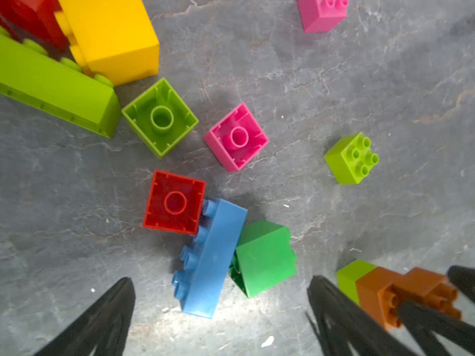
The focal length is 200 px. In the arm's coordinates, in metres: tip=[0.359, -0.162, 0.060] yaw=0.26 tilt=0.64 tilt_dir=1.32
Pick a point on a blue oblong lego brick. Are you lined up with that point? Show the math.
Blue oblong lego brick: at (207, 258)
Going straight down, the gripper lands at: (206, 273)
Error right in the picture ~ 0.000 m
Error up in the picture ~ 0.007 m
Picture right, in the arm's axes = (cos(yaw), sin(yaw)) = (cos(0.26), sin(0.26)) = (0.966, 0.257)
Picture up, in the arm's axes = (-sin(yaw), cos(yaw)) = (-0.257, 0.966)
Move = error right * picture right + error up * picture up = 0.000 * (0.966, 0.257) + 0.007 * (-0.257, 0.966) = (-0.002, 0.007) m
New position = tip + move = (0.359, -0.162) + (-0.002, 0.007) = (0.357, -0.155) m
Length of the move = sqrt((-0.002)**2 + 0.007**2) = 0.007 m
Lined up (within 0.02 m)? 0.007 < 0.02, so yes
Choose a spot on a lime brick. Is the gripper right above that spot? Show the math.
Lime brick: at (357, 268)
Going straight down, the gripper lands at: (206, 273)
Error right in the picture ~ 0.150 m
Error up in the picture ~ -0.020 m (measured parallel to the ground, though from here the point appears above the landing spot)
Picture right, in the arm's axes = (cos(yaw), sin(yaw)) = (cos(0.26), sin(0.26)) = (0.966, 0.257)
Picture up, in the arm's axes = (-sin(yaw), cos(yaw)) = (-0.257, 0.966)
Move = error right * picture right + error up * picture up = 0.150 * (0.966, 0.257) + (-0.020) * (-0.257, 0.966) = (0.150, 0.019) m
New position = tip + move = (0.359, -0.162) + (0.150, 0.019) = (0.509, -0.143) m
Length of the move = sqrt(0.150**2 + 0.019**2) = 0.151 m
Lined up (within 0.02 m)? 0.151 >= 0.02, so no
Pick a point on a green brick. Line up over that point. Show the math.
Green brick: at (160, 116)
Going straight down, the gripper lands at: (206, 273)
Error right in the picture ~ -0.028 m
Error up in the picture ~ 0.089 m
Picture right, in the arm's axes = (cos(yaw), sin(yaw)) = (cos(0.26), sin(0.26)) = (0.966, 0.257)
Picture up, in the arm's axes = (-sin(yaw), cos(yaw)) = (-0.257, 0.966)
Move = error right * picture right + error up * picture up = -0.028 * (0.966, 0.257) + 0.089 * (-0.257, 0.966) = (-0.050, 0.079) m
New position = tip + move = (0.359, -0.162) + (-0.050, 0.079) = (0.309, -0.083) m
Length of the move = sqrt((-0.050)**2 + 0.079**2) = 0.093 m
Lined up already (within 0.02 m)? 0.093 >= 0.02, so no
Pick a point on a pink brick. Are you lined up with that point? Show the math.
Pink brick: at (322, 14)
Going straight down, the gripper lands at: (206, 273)
Error right in the picture ~ 0.099 m
Error up in the picture ~ 0.184 m
Picture right, in the arm's axes = (cos(yaw), sin(yaw)) = (cos(0.26), sin(0.26)) = (0.966, 0.257)
Picture up, in the arm's axes = (-sin(yaw), cos(yaw)) = (-0.257, 0.966)
Move = error right * picture right + error up * picture up = 0.099 * (0.966, 0.257) + 0.184 * (-0.257, 0.966) = (0.048, 0.203) m
New position = tip + move = (0.359, -0.162) + (0.048, 0.203) = (0.407, 0.041) m
Length of the move = sqrt(0.048**2 + 0.203**2) = 0.209 m
Lined up (within 0.02 m)? 0.209 >= 0.02, so no
